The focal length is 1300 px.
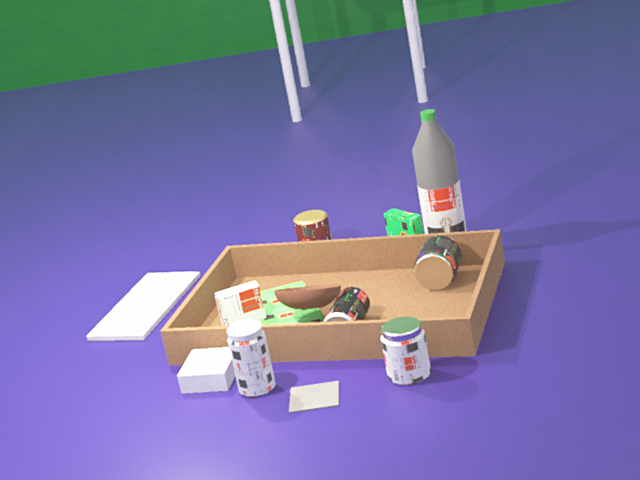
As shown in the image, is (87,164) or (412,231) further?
(87,164)

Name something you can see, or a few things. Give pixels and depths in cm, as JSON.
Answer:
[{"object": "keyboard", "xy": [143, 307], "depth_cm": 276.0}, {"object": "box", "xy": [207, 371], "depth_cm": 238.2}]

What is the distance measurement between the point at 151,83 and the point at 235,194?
140.6 centimetres

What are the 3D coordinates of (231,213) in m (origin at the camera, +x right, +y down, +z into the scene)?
(-0.221, -0.066, 3.254)

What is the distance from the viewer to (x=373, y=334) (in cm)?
237.3

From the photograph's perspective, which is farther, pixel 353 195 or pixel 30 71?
pixel 30 71

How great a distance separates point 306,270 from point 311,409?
1.944 feet

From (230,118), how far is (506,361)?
6.406 ft

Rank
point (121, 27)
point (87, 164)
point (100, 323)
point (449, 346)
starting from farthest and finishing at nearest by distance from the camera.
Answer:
point (121, 27), point (87, 164), point (100, 323), point (449, 346)

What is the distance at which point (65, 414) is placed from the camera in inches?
94.75

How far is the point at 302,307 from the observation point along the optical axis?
2.494m

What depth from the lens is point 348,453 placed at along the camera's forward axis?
6.910ft

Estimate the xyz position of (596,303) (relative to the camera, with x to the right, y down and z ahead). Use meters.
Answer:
(0.518, 0.119, 2.444)

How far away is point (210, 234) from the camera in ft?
10.312

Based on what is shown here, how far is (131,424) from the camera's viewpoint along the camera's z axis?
232.6 cm

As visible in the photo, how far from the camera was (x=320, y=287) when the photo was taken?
258.8 centimetres

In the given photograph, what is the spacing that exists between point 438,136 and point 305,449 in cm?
82.4

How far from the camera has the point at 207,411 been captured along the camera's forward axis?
7.615 feet
